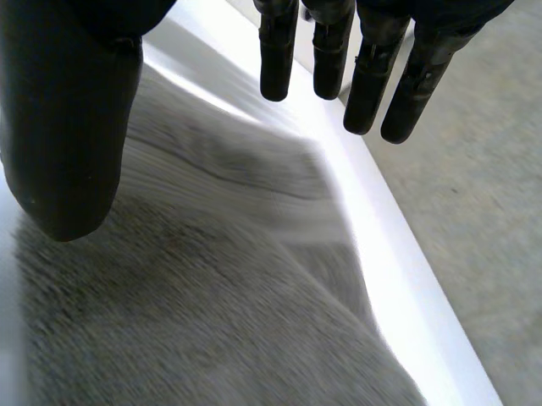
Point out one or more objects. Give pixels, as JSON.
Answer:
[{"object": "towel", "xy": [212, 321]}]

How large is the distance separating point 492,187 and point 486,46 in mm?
275

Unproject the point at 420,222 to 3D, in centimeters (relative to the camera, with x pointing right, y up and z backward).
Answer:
(28.5, -4.3, -62.2)

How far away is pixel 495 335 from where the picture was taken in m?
0.505

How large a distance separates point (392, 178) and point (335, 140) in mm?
176

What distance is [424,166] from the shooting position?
0.644m

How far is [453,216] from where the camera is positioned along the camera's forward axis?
587mm

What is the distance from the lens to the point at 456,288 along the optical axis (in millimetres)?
557

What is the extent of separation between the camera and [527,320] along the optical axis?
48.5 centimetres

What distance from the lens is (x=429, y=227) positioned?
0.610 m

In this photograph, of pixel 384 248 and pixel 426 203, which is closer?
pixel 384 248

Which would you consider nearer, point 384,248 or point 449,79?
point 384,248

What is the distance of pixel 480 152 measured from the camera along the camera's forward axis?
1.908ft

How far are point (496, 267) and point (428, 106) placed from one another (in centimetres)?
33.1

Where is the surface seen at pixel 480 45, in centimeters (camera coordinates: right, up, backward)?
(40.3, 29.4, -62.6)

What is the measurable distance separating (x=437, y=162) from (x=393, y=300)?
34.3 centimetres

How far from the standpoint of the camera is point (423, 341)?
0.400 meters

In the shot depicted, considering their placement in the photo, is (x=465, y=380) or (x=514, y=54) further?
(x=514, y=54)
